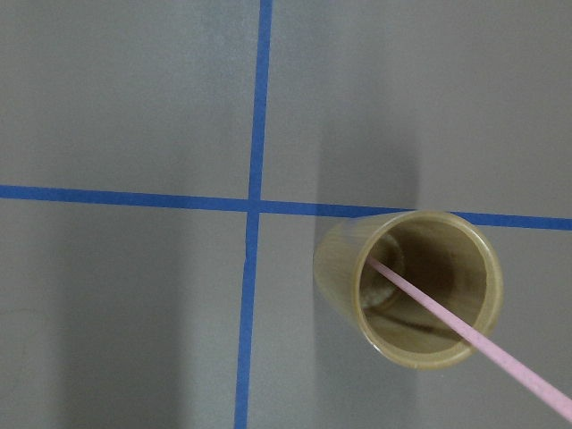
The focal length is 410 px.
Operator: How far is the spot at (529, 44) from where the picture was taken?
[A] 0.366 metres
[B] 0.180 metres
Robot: [A]
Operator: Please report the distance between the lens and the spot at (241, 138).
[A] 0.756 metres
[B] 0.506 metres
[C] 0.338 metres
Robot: [C]
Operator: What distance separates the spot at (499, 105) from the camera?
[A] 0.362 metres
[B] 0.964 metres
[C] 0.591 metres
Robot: [A]
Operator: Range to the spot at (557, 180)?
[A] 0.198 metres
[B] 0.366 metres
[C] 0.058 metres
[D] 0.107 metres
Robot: [B]
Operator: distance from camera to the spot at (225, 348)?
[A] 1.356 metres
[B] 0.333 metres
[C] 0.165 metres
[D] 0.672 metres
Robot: [B]
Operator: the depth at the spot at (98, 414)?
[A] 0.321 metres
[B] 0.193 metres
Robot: [A]
